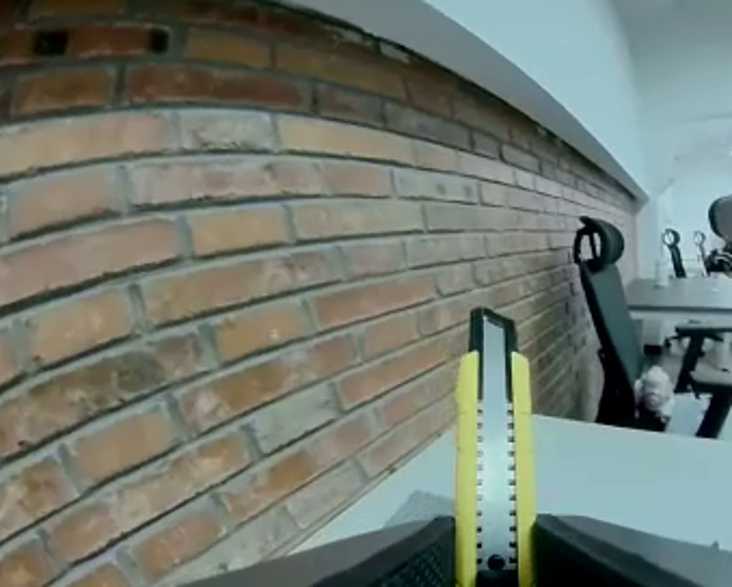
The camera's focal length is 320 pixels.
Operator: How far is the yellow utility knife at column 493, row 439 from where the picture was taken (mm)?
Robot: 91mm
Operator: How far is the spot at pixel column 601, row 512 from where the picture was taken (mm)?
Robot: 243mm
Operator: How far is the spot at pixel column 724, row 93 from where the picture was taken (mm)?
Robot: 1296mm
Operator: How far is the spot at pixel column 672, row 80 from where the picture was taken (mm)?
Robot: 1574mm
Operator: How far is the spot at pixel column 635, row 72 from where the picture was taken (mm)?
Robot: 1764mm
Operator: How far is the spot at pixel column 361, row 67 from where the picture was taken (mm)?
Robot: 489mm
